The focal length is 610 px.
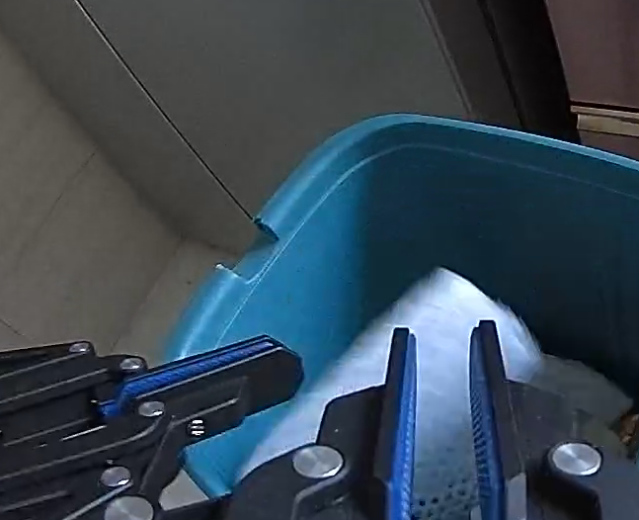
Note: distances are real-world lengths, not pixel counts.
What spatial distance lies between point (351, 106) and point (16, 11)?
629mm

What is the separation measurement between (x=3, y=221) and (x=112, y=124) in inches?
12.42

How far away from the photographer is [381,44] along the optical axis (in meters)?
0.498

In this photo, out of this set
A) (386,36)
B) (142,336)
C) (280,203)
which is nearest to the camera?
(280,203)

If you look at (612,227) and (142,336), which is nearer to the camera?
(612,227)

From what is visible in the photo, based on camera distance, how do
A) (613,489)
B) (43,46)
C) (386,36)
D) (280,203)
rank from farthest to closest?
1. (43,46)
2. (386,36)
3. (280,203)
4. (613,489)

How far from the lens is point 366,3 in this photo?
1.519ft

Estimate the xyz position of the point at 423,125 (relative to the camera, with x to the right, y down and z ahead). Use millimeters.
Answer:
(49, -65, 284)

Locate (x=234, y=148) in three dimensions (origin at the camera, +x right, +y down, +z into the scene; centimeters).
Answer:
(-12.0, -15.0, 82.5)

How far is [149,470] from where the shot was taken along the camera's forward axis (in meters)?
0.124

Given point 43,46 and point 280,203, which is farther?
point 43,46

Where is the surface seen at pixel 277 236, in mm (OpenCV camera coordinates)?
(-20, -11, 292)

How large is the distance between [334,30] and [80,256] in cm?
89.7

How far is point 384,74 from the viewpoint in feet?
1.735

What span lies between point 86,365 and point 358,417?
8.9 cm

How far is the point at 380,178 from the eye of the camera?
0.317m

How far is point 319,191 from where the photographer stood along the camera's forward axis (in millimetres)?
303

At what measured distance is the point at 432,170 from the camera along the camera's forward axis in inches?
11.86

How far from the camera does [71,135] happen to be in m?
1.135

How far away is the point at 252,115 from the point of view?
2.354 ft

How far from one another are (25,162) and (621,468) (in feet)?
3.944

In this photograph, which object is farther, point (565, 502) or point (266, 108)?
point (266, 108)

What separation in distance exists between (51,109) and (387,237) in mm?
981
